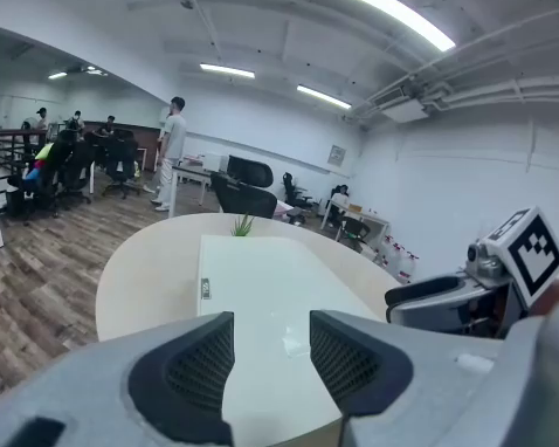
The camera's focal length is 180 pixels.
Which is the far one, point (418, 227) or point (236, 71)?
Point (236, 71).

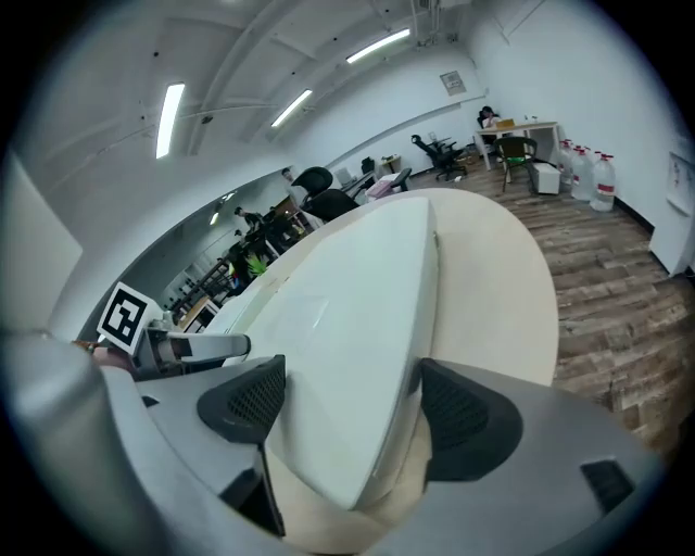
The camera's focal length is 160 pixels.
Which is the far one, point (230, 153) or point (297, 142)?
Point (297, 142).

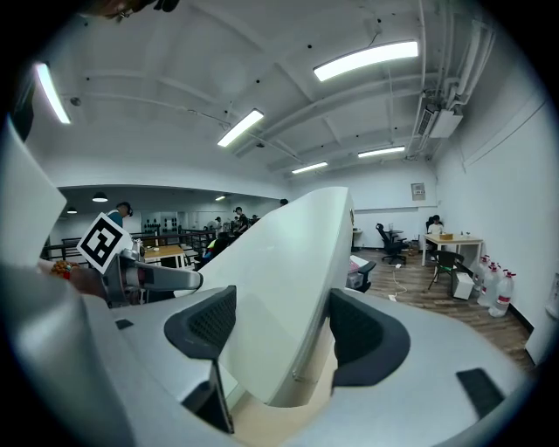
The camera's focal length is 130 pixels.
Which is the far one, point (233, 168) or point (199, 116)?
Point (233, 168).

